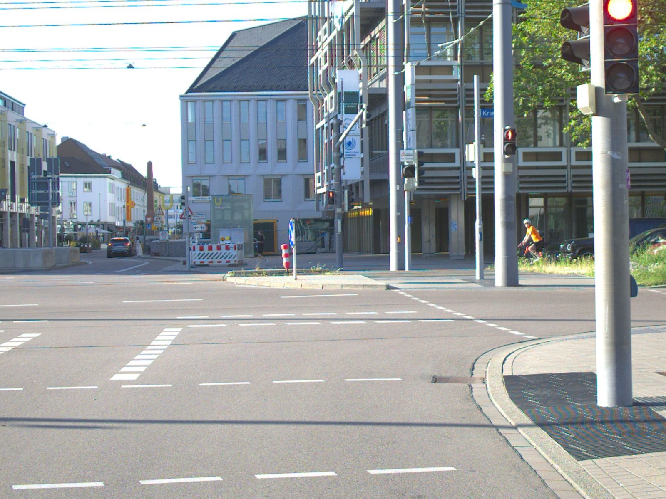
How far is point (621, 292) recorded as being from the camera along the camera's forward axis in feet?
90.1

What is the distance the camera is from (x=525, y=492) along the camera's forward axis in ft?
26.7

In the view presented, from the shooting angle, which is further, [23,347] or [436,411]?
[23,347]

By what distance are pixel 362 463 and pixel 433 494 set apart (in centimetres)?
115

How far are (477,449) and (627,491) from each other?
1.69 meters

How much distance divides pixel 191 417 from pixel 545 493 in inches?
151

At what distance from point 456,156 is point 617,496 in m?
59.2

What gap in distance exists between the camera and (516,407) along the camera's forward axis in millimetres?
11719

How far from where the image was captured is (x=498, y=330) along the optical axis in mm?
19644

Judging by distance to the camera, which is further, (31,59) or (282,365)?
(31,59)

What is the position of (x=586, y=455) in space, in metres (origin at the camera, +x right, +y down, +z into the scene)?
(1.64, 1.33, 9.23)

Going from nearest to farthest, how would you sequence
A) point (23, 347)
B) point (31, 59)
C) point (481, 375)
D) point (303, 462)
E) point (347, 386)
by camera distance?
point (303, 462) < point (347, 386) < point (481, 375) < point (23, 347) < point (31, 59)

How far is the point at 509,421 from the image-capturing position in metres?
11.0

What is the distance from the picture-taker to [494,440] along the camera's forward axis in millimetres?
9960

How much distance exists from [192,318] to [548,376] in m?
9.33

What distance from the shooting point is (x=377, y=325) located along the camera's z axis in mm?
20487

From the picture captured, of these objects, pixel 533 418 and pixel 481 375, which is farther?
pixel 481 375

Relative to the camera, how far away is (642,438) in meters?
9.80

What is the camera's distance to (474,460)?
360 inches

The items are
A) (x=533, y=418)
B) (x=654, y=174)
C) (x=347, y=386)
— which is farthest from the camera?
(x=654, y=174)

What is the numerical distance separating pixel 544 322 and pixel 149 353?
703 cm

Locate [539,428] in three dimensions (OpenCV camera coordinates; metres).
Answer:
(1.53, 1.31, 10.56)

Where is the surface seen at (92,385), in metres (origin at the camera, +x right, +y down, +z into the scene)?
(-2.23, 1.25, 13.24)
